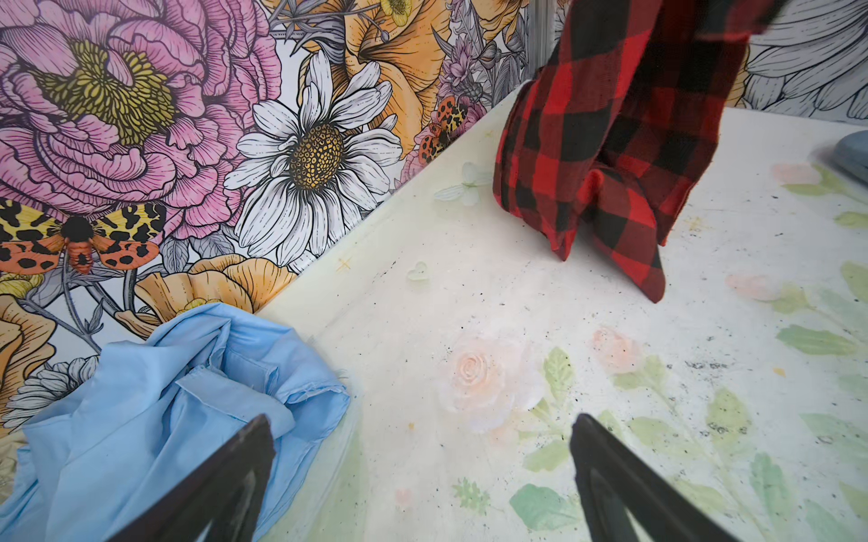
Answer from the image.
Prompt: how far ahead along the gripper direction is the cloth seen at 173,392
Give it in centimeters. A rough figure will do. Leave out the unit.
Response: 17

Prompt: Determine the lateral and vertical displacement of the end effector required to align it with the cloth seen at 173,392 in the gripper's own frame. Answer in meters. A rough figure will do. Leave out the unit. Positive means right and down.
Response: -0.26, 0.17

